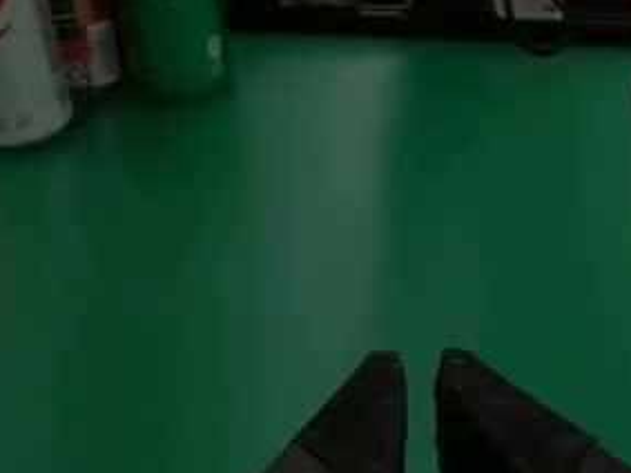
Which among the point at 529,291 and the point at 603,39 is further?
the point at 603,39

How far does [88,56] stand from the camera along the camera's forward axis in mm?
449

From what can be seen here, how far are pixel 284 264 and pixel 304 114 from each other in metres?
0.141

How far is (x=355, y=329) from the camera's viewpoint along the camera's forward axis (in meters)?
0.307

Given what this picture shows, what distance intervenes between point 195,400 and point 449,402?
0.657 feet

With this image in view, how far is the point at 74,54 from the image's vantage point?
44.5cm

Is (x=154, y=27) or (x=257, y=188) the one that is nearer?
(x=257, y=188)

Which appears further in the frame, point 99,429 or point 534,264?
point 534,264

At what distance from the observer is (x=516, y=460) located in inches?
2.75

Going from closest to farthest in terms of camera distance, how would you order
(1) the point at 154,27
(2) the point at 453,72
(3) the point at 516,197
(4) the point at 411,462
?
(4) the point at 411,462 → (3) the point at 516,197 → (1) the point at 154,27 → (2) the point at 453,72

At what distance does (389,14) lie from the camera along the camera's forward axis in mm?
531

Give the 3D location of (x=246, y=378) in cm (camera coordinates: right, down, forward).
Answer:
(-2.7, 5.6, 28.7)

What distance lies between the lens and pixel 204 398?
281 millimetres

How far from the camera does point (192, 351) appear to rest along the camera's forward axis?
30.0cm

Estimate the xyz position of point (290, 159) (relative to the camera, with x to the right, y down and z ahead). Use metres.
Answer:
(-0.014, -0.043, 0.412)

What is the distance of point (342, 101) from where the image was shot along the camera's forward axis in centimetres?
46.1

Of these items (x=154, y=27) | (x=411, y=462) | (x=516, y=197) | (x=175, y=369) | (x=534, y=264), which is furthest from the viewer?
(x=154, y=27)

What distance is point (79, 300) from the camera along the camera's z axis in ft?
1.070

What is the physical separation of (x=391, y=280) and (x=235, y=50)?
0.264m

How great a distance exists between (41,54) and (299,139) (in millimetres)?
150

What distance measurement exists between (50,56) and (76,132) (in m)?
0.049

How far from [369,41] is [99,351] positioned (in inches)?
12.85

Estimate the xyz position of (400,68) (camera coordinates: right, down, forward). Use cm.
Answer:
(5.9, -11.5, 49.6)
